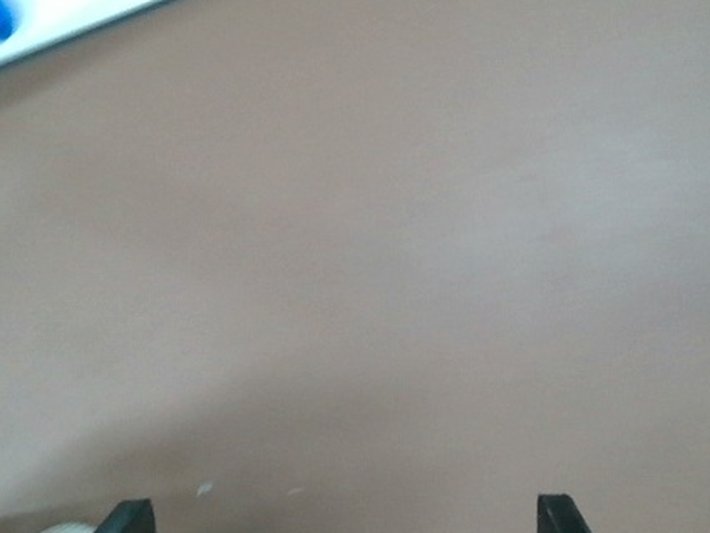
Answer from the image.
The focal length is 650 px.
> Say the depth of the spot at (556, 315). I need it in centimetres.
47.7 cm.
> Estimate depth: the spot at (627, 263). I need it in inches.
I'd say 18.6 in.
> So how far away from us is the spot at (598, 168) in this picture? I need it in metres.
The camera is 0.480 m from the spot at (598, 168).
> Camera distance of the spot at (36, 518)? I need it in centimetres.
51.0 cm.
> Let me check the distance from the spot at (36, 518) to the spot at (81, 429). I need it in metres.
Around 0.077 m, point to point.
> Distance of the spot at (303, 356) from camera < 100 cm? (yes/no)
yes
